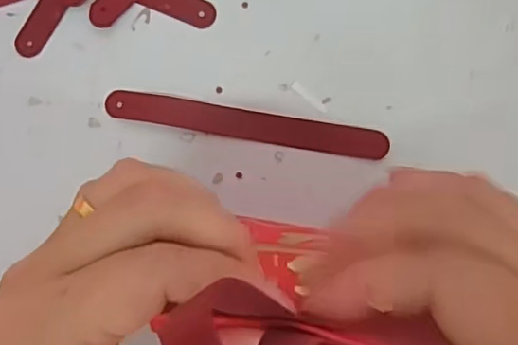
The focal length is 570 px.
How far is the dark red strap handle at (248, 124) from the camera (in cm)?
26.8
